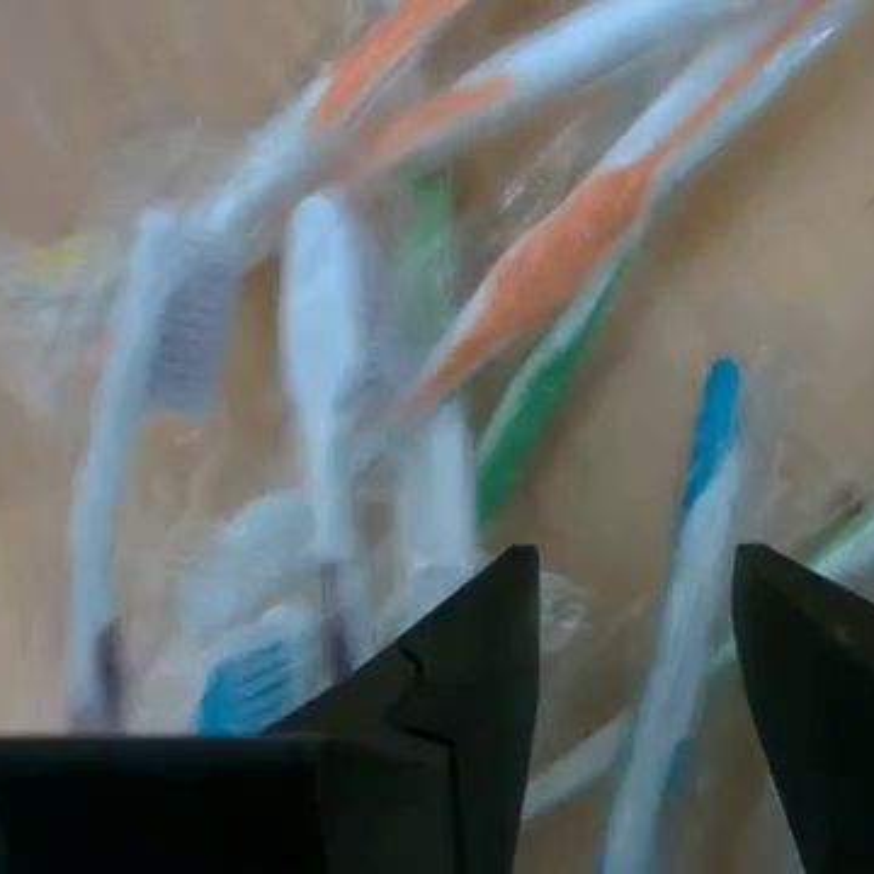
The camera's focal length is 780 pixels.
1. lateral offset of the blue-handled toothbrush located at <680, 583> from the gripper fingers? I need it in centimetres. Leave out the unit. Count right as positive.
1.0
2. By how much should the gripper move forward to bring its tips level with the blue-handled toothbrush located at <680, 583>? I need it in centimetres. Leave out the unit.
1.7
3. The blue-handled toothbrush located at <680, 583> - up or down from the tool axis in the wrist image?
down
